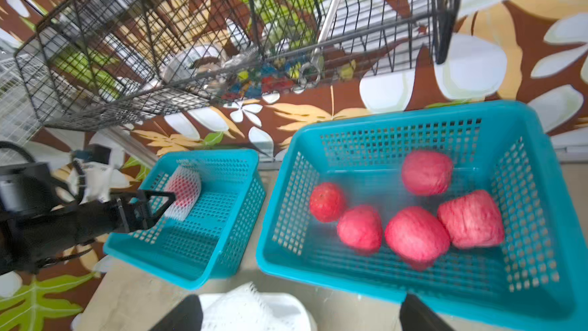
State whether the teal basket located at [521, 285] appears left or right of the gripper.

Right

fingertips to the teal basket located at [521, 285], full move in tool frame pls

9.9 in to the right, then 4.9 in down, then 4.7 in forward

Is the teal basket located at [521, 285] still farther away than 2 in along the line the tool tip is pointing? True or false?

True

